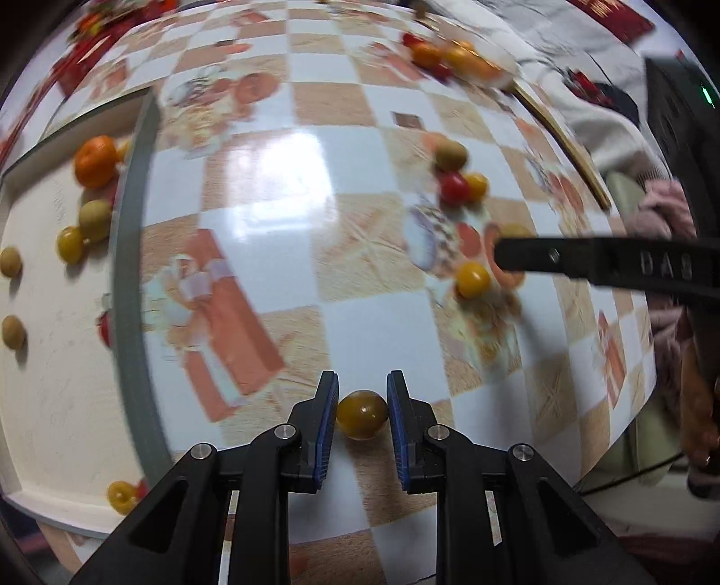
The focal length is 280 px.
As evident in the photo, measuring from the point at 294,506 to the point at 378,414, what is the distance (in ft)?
0.244

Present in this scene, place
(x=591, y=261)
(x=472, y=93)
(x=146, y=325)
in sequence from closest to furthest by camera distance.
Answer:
(x=591, y=261), (x=146, y=325), (x=472, y=93)

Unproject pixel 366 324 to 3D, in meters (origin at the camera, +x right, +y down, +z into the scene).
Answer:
(0.002, 0.009, 0.149)

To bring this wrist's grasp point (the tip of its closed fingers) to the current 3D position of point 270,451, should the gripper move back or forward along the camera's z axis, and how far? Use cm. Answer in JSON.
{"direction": "back", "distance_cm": 6.1}

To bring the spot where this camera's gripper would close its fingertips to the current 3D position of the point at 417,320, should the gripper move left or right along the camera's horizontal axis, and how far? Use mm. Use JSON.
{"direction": "right", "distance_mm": 31}

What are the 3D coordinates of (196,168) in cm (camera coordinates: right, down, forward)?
(-11.0, -9.2, 14.3)

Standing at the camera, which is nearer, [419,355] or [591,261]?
[591,261]

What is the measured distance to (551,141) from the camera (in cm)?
26.0

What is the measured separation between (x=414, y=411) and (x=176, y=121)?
255 millimetres

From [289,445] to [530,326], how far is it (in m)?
0.181

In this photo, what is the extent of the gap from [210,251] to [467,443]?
151 mm

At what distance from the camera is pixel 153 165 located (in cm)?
13.6

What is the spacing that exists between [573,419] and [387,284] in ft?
0.661

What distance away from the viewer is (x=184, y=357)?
0.122 meters

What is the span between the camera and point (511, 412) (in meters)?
0.160

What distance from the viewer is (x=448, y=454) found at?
68 millimetres

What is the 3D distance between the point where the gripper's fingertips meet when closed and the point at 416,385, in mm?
36

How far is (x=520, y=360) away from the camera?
0.170 metres

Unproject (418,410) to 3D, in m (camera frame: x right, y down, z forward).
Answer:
(0.020, 0.036, 0.092)

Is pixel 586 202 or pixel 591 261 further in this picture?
pixel 586 202

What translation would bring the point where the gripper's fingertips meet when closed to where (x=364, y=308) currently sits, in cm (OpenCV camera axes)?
(0.1, -3.4, 2.0)

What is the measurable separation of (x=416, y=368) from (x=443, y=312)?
0.038 metres

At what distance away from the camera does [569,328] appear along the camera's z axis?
19.0 centimetres

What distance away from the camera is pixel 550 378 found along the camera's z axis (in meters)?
0.174

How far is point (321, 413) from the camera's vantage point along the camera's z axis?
0.294 feet

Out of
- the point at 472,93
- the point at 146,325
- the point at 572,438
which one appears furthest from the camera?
the point at 472,93

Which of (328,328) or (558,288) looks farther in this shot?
(558,288)
